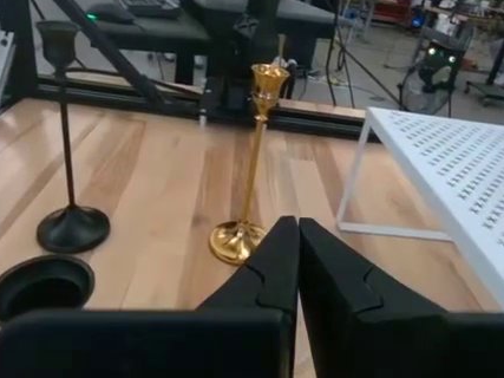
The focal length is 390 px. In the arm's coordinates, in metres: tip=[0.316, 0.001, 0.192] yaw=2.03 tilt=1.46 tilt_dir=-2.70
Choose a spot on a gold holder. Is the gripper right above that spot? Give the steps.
Gold holder: pixel (235, 238)
Going straight down, the gripper lands: below the picture
Error right in the picture ≈ -0.009 m
Error up in the picture ≈ 0.233 m
Picture right, in the arm's axes = (cos(yaw), sin(yaw)) = (cos(2.03), sin(2.03)) = (-0.443, 0.896)
Picture up, in the arm's axes = (-sin(yaw), cos(yaw)) = (-0.896, -0.443)
Move = error right · picture right + error up · picture up = -0.009 · (-0.443, 0.896) + 0.233 · (-0.896, -0.443) = (-0.205, -0.111) m
Target = tip + move = (0.316, 0.001) + (-0.205, -0.111) = (0.111, -0.110) m
Length of the move = √((-0.205)² + (-0.111)²) = 0.233 m
Lined up (within 0.02 m)? 0.233 ≥ 0.02, so no
